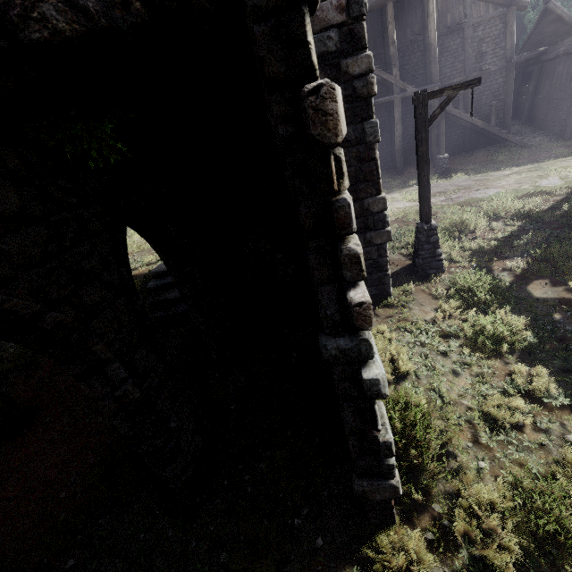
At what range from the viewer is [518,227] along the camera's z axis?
1104 cm

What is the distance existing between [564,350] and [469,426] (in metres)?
2.99

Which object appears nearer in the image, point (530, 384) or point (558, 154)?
point (530, 384)

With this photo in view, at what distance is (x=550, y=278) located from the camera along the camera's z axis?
8.12 metres

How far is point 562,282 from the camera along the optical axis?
7859 millimetres

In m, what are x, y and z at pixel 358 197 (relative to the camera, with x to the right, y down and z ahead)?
(1.78, -2.15, 6.99)

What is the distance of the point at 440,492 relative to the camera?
14.1 feet

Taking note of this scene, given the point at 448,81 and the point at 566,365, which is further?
the point at 448,81

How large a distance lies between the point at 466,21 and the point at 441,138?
7.67 meters

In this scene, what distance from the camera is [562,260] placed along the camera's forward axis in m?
8.55

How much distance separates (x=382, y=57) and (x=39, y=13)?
24.4 metres

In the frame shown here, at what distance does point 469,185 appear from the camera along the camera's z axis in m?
15.4

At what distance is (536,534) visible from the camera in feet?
12.6

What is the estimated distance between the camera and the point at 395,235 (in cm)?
1202

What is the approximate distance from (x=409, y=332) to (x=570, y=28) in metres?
24.7

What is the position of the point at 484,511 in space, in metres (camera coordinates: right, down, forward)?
(2.83, 3.21, 4.07)

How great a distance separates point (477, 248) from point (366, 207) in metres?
6.00

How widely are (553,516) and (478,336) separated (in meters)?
3.68

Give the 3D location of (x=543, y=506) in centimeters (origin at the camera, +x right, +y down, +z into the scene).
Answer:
(369, 316, 410)

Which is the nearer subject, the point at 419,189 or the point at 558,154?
the point at 419,189

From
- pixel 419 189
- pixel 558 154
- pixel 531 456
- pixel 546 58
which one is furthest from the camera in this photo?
pixel 546 58

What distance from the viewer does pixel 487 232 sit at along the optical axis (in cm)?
1127

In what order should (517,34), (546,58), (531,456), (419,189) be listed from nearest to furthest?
(531,456), (419,189), (546,58), (517,34)
